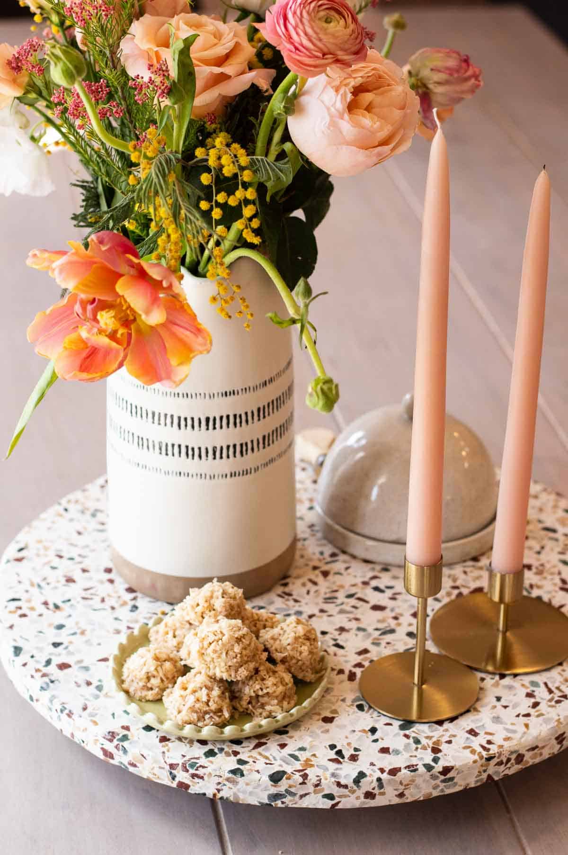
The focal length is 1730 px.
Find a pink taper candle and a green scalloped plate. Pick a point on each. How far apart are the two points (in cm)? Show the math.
Pink taper candle: at (430, 368), depth ~ 90.9 cm
Green scalloped plate: at (211, 733), depth ~ 98.1 cm
Difference in the image plane ~ 23.6 cm
Depth difference = 98.1 - 90.9 = 7.2 cm
Distance = sqrt(difference in the image plane**2 + depth difference**2) = sqrt(23.6**2 + 7.2**2) = 24.7 cm
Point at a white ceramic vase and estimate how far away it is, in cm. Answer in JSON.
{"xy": [207, 456], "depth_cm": 107.8}
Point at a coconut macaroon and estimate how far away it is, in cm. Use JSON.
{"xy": [226, 649], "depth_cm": 98.2}
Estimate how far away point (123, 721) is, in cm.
101.2
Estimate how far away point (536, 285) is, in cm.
92.8
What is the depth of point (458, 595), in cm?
114.1
